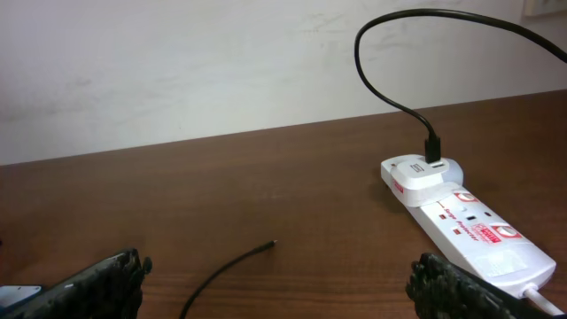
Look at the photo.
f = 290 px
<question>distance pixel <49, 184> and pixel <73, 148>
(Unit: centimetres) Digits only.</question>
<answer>14.1</answer>
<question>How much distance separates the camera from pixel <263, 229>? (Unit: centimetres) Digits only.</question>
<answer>36.3</answer>
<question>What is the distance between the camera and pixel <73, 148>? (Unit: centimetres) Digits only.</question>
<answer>72.8</answer>
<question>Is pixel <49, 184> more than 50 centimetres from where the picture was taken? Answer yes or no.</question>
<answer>yes</answer>
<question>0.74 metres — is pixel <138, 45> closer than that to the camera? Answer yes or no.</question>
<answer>yes</answer>
